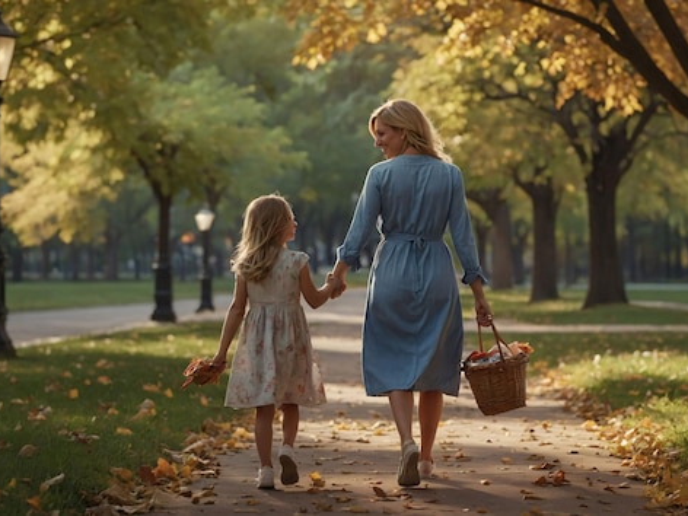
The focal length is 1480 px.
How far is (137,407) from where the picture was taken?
11848 millimetres

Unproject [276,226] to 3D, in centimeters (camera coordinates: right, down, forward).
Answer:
(-37, -17, 801)

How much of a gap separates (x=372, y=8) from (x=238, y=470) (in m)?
11.3

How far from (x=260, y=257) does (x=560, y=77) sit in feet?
81.9

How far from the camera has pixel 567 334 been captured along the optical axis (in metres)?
25.7

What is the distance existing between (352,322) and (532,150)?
5.94m

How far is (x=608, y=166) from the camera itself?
3422 cm

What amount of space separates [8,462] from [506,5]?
12.9 metres

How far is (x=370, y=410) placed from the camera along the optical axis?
1328 cm

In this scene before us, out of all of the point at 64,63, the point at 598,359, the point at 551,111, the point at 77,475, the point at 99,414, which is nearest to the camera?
the point at 77,475

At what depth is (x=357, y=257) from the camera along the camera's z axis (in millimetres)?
8125

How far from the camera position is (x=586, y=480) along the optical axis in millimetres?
8206

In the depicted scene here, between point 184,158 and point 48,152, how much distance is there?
9158 mm

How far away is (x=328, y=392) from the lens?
1526 centimetres

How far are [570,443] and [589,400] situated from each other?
11.2 feet

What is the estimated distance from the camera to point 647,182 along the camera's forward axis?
3959 centimetres

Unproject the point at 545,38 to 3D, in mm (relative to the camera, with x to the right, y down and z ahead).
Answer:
(2731, -2968, 19959)

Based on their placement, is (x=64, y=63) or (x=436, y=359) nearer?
(x=436, y=359)

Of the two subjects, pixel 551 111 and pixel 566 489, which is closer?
pixel 566 489

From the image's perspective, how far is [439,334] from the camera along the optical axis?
26.2 feet

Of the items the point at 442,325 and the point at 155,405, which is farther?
the point at 155,405

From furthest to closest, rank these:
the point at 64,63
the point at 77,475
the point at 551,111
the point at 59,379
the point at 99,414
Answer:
the point at 551,111 → the point at 64,63 → the point at 59,379 → the point at 99,414 → the point at 77,475

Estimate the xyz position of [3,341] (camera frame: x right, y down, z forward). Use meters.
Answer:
(-4.11, 1.01, 17.91)
